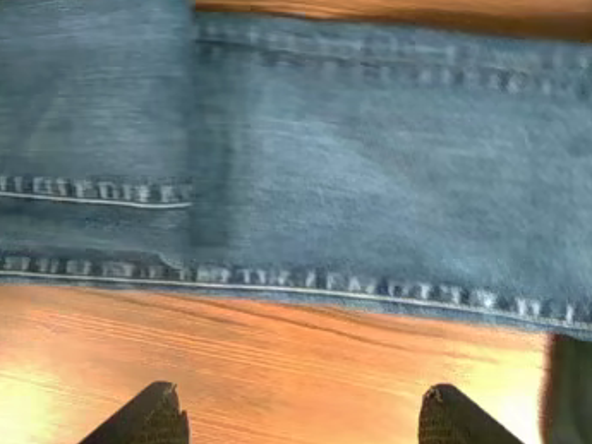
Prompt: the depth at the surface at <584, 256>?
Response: That's 29.3 cm.

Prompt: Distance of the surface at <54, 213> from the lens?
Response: Around 33.8 cm.

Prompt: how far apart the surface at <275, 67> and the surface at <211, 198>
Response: About 8.4 cm.

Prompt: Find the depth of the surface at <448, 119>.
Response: The surface at <448, 119> sits about 30.2 cm away.

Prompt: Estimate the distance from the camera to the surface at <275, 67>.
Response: About 31.4 cm.

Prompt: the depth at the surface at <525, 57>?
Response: Depth: 28.9 cm.

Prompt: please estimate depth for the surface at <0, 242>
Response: Its depth is about 35.1 cm.

